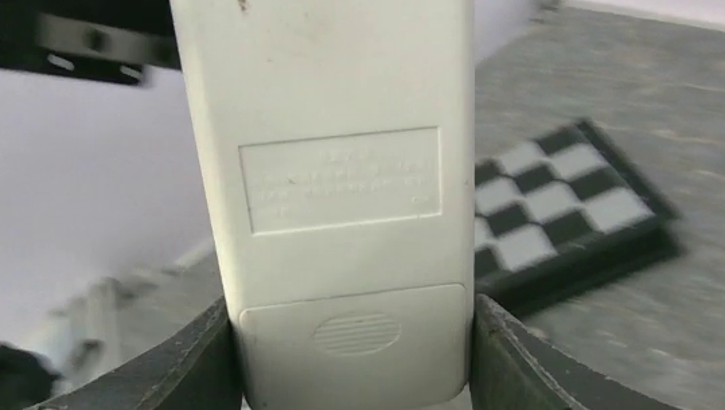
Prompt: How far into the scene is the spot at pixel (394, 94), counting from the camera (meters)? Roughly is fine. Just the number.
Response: 0.11

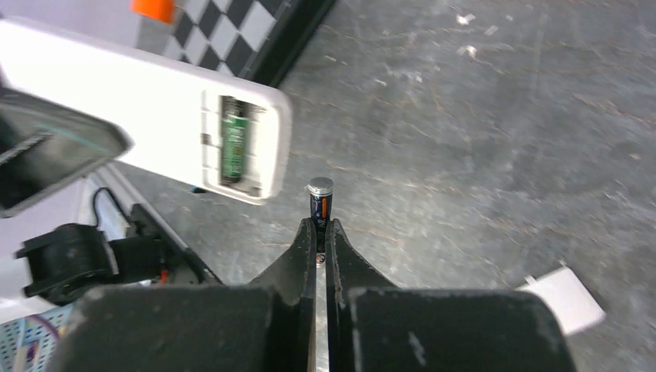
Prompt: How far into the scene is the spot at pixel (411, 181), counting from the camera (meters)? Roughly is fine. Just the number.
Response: 0.27

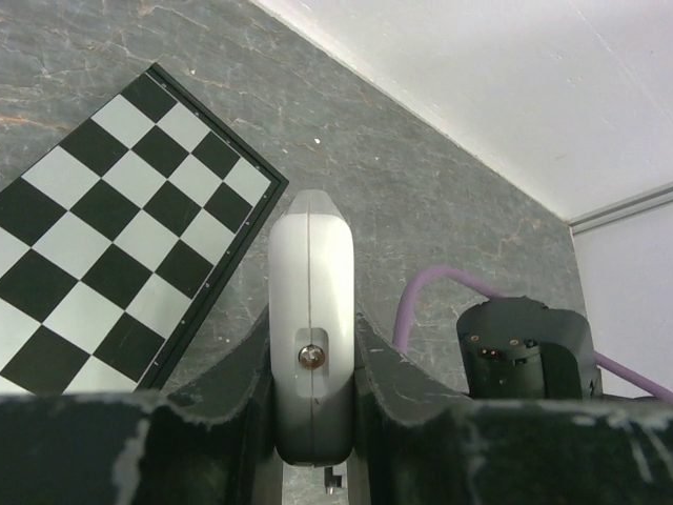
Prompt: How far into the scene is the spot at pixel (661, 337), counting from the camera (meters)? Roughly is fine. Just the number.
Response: 0.79

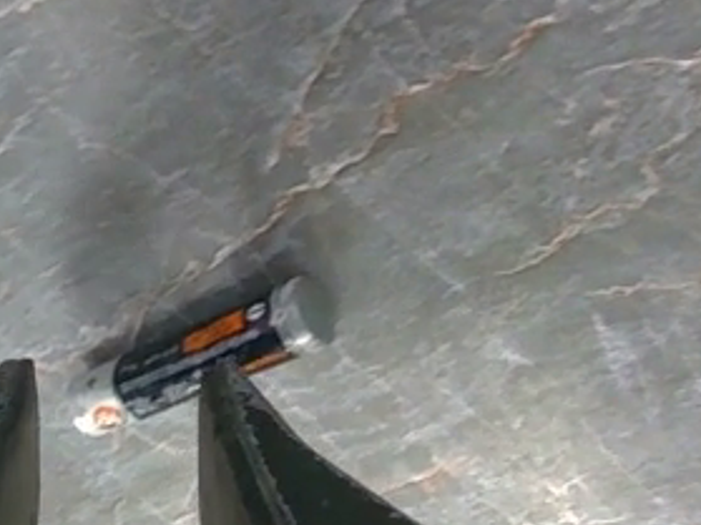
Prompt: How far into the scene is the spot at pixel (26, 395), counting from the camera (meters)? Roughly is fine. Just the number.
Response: 0.13

